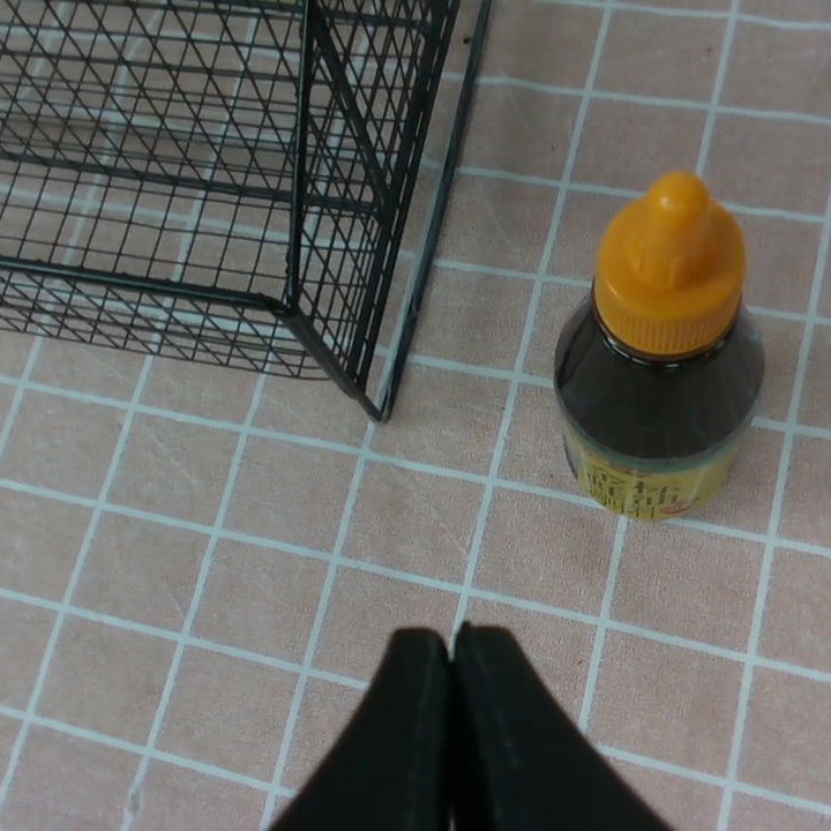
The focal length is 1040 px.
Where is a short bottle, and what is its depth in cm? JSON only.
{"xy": [657, 361], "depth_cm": 24.1}
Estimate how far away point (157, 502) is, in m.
0.396
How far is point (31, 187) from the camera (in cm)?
44.8
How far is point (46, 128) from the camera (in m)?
0.456
